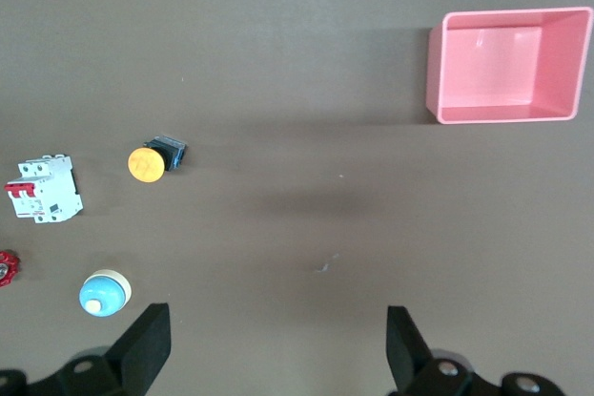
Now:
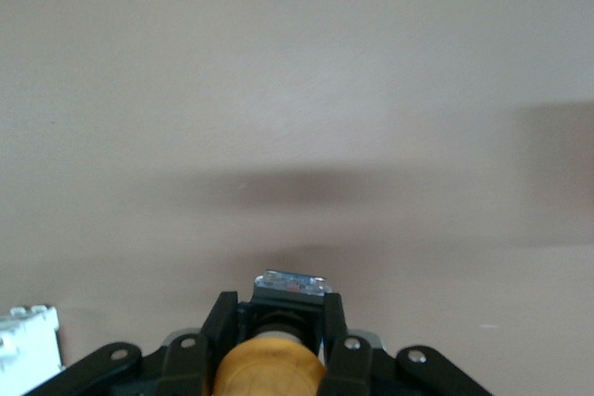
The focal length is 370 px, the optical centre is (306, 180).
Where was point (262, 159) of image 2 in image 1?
[193, 62]
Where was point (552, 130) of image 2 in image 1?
[381, 46]
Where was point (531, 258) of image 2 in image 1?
[368, 132]
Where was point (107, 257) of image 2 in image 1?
[99, 124]
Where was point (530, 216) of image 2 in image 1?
[367, 104]
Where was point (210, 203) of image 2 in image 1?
[162, 90]
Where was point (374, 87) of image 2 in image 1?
[264, 14]
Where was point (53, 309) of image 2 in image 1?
[68, 157]
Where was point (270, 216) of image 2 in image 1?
[200, 99]
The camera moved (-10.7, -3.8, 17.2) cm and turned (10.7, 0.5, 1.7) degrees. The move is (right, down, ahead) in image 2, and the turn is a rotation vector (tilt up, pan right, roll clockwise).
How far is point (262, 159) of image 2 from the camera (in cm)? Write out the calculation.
In image 1: (193, 62)
Lens distortion: small
With the camera's turn undone = (193, 62) rotated by (-10.7, -0.5, -1.7) degrees = (192, 138)
Disparity in x = 192 - 262 = -70 px
Pixels from centre = 192 - 306 = -114 px
Depth = (focal length × move right - pixels from centre × move ahead) / disparity = (370 × (-10.7) - (-114) × 17.2) / (-70) = (-3959 - (-1960.8)) / (-70) = -1998.2 / (-70) = 28.5 cm
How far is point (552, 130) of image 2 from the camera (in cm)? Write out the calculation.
In image 1: (381, 46)
Lens distortion: small
With the camera's turn undone = (381, 46) rotated by (-10.7, -0.5, -1.7) degrees = (371, 118)
Disparity in x = 371 - 552 = -181 px
Pixels from centre = 371 - 306 = 65 px
Depth = (focal length × move right - pixels from centre × move ahead) / disparity = (370 × (-10.7) - 65 × 17.2) / (-181) = (-3959 - 1118) / (-181) = -5077 / (-181) = 28.0 cm
